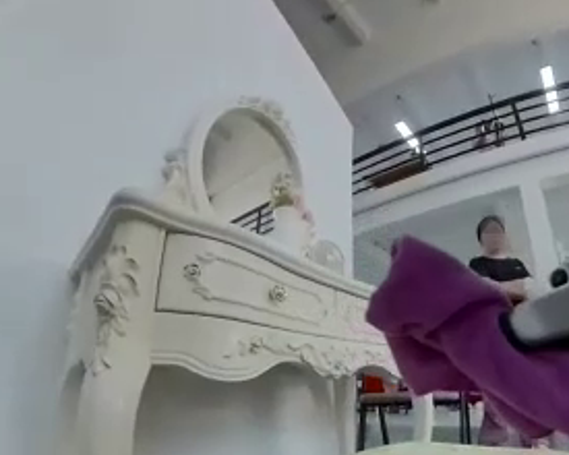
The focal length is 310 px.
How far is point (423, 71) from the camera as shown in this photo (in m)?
4.46

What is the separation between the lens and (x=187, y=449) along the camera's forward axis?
748 millimetres

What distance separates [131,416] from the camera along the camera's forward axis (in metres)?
0.35

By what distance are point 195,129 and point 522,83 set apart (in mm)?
4984

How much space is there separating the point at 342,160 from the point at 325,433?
4.523 feet

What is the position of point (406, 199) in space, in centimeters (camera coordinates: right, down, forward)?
(141.0, -38.0, 359.5)

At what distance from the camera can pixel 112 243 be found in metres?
0.45

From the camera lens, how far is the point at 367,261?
190.32 inches

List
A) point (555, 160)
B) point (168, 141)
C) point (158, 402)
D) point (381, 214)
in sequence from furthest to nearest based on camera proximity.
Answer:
point (381, 214) → point (555, 160) → point (168, 141) → point (158, 402)

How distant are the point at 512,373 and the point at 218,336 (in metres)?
0.43

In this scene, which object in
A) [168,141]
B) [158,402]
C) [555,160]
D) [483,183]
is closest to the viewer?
[158,402]

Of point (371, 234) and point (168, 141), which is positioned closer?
point (168, 141)

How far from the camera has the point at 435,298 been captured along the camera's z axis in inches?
5.36

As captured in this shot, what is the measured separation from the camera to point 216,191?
1.21m

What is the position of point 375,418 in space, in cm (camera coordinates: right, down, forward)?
(41.7, 96.2, 133.3)

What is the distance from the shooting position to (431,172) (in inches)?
133.70

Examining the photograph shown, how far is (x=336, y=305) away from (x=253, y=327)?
0.27 meters

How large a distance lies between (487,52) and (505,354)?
5.38m

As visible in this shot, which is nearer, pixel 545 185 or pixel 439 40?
pixel 545 185

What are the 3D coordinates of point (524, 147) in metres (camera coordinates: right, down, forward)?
(2.305, -0.967, 2.616)

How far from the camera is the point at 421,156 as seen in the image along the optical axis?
3824 millimetres

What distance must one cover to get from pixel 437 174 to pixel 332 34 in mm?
2979

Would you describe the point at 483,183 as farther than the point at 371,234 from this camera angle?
No
